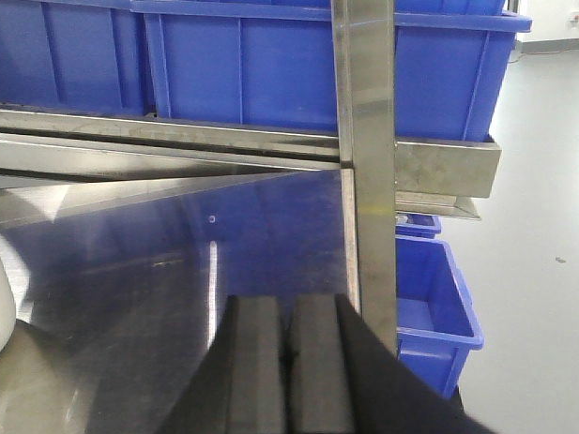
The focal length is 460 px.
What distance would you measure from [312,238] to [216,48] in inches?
11.40

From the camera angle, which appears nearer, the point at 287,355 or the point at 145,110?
the point at 287,355

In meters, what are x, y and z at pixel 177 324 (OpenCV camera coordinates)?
(-0.076, 0.073, 0.317)

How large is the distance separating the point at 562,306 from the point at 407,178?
1.03 m

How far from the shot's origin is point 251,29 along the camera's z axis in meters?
0.53

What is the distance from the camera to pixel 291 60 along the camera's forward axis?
539mm

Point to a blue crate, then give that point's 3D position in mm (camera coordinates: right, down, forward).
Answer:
(432, 312), at (375, 252, 1238)

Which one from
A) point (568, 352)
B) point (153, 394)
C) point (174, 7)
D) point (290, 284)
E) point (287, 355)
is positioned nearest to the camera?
point (287, 355)

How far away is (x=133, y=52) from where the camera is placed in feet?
2.05

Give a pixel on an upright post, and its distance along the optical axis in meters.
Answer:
[366, 133], 0.487 meters

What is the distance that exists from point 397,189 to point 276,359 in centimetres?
55.2

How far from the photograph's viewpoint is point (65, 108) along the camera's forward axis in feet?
2.18

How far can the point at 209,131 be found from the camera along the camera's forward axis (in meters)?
0.57

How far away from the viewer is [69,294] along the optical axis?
35.4 centimetres

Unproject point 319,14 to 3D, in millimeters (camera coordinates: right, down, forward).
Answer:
(33, -221, 501)

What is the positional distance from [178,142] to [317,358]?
52.7 cm

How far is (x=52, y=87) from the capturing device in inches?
25.72

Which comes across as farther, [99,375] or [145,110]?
[145,110]

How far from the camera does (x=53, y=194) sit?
52.2 cm
